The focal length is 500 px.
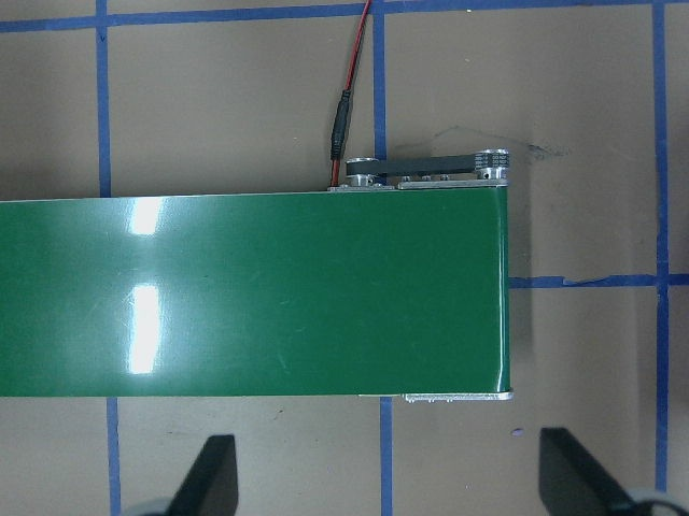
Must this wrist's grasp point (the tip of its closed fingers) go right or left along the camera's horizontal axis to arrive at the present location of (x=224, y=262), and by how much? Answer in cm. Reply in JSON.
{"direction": "left", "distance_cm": 10.4}

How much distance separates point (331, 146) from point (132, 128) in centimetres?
17.4

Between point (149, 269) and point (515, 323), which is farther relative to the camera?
point (515, 323)

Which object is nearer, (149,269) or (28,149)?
(149,269)

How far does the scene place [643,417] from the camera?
1.396ft

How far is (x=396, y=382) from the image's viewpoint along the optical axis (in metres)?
0.36

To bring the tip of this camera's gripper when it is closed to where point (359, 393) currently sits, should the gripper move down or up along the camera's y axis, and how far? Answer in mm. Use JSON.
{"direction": "down", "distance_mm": 42}

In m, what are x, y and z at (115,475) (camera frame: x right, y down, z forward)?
(-0.209, 0.197, 0.441)

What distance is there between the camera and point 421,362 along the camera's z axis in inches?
14.31

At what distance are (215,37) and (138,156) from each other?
123 mm

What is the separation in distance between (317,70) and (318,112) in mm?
36

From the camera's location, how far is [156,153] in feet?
1.41

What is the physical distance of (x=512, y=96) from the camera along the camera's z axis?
42.0 centimetres

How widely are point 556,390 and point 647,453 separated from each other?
0.10m

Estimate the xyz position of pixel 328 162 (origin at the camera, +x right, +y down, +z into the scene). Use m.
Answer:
(-0.019, -0.079, 0.426)

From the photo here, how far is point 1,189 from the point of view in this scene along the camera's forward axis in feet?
1.43

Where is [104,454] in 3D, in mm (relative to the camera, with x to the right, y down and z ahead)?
(-219, 177, 441)

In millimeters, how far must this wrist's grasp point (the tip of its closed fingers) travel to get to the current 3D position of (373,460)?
299

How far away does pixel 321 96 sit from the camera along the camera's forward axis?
42.5 centimetres

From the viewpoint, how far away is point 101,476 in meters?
0.44

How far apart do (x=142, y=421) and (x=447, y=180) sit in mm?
334

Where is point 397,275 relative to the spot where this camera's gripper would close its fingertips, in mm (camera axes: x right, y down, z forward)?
(23, -45, 204)

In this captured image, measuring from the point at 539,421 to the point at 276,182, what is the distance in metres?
0.31

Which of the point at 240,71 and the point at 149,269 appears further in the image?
the point at 240,71

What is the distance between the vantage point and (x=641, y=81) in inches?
16.39
